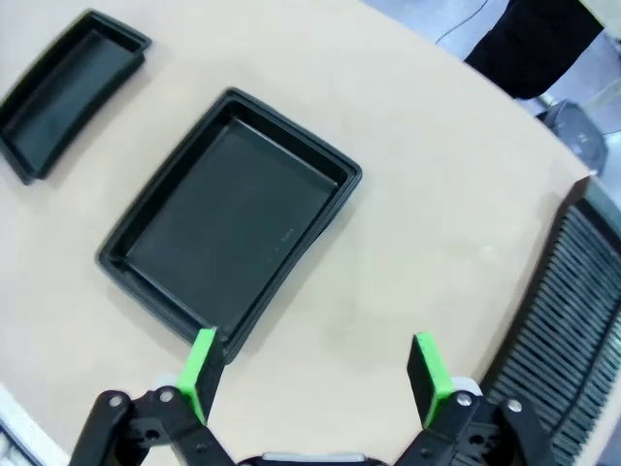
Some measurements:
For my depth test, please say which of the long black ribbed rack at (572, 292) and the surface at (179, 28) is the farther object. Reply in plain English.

Of the long black ribbed rack at (572, 292) and the surface at (179, 28), the more remote from the camera is the surface at (179, 28).

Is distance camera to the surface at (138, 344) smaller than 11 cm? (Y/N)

N.

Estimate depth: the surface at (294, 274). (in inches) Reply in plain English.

Relative to the camera, the surface at (294, 274) sits at a depth of 11.3 in.

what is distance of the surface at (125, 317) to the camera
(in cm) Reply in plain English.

In this image, the depth of the surface at (125, 317) is roughly 26.7 cm.

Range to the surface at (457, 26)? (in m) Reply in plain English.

The distance between the lens and the surface at (457, 26) is 1.472 m.

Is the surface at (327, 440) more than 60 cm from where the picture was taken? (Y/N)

N.

